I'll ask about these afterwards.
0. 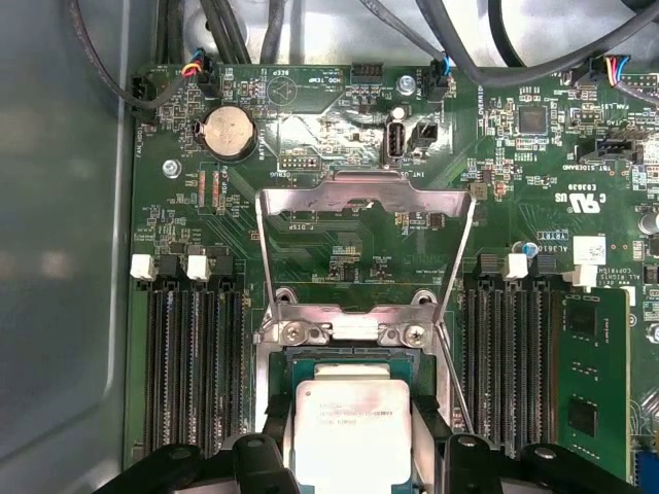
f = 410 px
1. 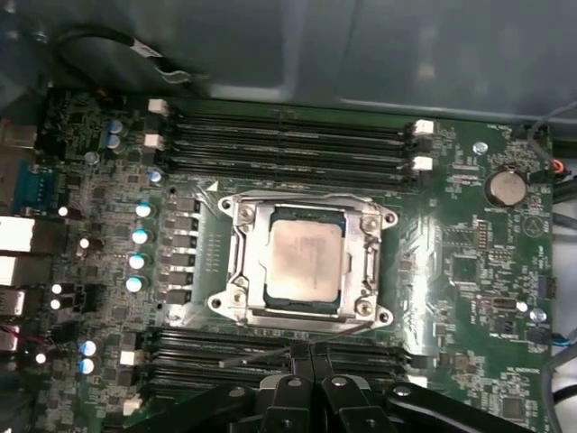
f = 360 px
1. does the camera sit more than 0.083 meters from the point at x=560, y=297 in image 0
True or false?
True
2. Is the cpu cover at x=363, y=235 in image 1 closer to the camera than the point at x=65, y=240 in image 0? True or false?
False
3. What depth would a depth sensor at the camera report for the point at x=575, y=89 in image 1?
0.173 meters
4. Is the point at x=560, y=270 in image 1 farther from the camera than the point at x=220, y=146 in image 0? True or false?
True
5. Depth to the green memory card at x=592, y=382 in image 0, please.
0.138 meters
